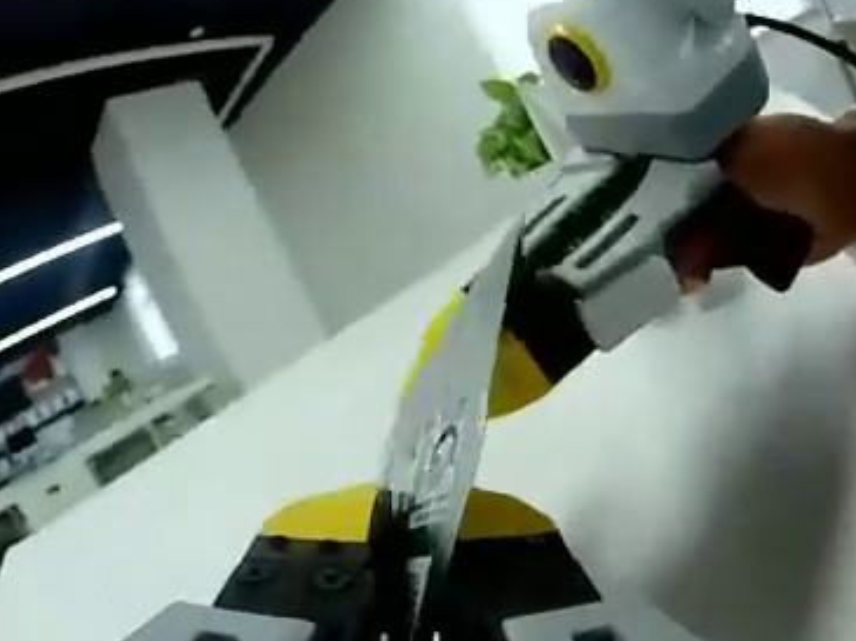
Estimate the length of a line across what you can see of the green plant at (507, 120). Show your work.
Physical size: about 24.7 cm
Edges: (502, 79), (516, 177)
Size in pixels = sqrt((516 - 502)^2 + (177 - 79)^2) = 99 px
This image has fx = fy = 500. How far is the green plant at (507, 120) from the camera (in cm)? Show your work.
Distance = focal length * physical size / size in pixels = 500 * 24.7 / 99 = 124.7 cm
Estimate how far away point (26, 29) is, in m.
1.751
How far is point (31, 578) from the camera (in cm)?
39.7
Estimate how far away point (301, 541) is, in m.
0.080
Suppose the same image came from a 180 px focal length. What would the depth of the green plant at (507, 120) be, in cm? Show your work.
Distance = focal length * physical size / size in pixels = 180 * 24.7 / 99 = 44.9 cm
